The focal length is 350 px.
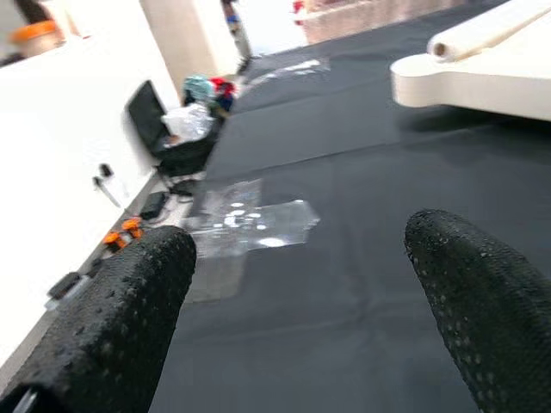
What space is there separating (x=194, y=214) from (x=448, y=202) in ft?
0.681

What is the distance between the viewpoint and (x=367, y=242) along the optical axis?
0.231 m

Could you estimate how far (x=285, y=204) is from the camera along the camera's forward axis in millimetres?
291

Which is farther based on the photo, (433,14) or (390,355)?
(433,14)

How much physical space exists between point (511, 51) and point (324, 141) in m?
0.213

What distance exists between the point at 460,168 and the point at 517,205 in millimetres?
57

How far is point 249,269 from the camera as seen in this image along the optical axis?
0.785ft

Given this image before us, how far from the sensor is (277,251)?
24.6 centimetres

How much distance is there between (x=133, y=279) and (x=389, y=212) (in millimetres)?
211

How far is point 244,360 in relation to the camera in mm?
183

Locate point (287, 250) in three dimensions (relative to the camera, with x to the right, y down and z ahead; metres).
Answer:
(0.007, 0.032, 0.245)

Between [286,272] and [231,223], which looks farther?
[231,223]

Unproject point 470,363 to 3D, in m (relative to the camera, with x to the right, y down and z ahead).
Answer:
(0.040, 0.033, 0.072)

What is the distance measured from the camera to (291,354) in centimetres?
17.9

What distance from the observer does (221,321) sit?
0.209 m

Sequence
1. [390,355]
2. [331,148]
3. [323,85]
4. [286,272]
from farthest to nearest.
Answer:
[323,85] → [331,148] → [286,272] → [390,355]

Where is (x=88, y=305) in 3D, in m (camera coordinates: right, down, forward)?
(-0.033, 0.018, 0.061)

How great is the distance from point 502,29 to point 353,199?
26.5 cm

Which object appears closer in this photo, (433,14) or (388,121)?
(388,121)

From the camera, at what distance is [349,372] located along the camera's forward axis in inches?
6.38

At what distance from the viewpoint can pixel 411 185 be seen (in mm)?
269

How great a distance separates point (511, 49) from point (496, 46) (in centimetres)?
1.5

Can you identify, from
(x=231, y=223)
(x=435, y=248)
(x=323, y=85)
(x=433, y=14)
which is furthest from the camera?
(x=433, y=14)
